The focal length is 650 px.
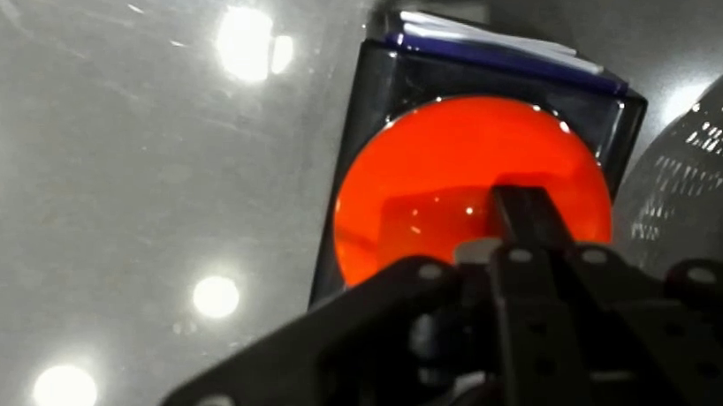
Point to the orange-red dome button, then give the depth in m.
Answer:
(450, 146), 0.175 m

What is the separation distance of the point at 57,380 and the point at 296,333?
28.5cm

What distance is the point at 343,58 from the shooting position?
27.4 centimetres

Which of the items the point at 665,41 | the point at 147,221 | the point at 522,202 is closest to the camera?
the point at 522,202

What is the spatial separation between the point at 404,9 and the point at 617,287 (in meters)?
0.18

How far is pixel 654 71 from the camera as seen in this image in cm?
27.1

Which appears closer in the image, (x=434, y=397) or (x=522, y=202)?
(x=434, y=397)

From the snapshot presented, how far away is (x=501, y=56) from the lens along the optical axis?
19.6 cm

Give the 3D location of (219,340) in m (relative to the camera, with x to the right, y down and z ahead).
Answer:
(-0.069, 0.067, 0.330)

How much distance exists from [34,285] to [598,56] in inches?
11.02

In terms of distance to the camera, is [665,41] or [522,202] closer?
[522,202]

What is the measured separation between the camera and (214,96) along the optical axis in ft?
0.93

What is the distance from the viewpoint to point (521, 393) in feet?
0.27

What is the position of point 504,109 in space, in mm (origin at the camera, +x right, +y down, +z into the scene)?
(39, -26, 175)

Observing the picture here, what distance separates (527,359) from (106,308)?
277 mm

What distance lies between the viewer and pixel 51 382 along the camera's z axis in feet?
1.12

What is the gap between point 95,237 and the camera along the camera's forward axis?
310 mm

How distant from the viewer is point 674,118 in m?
0.28
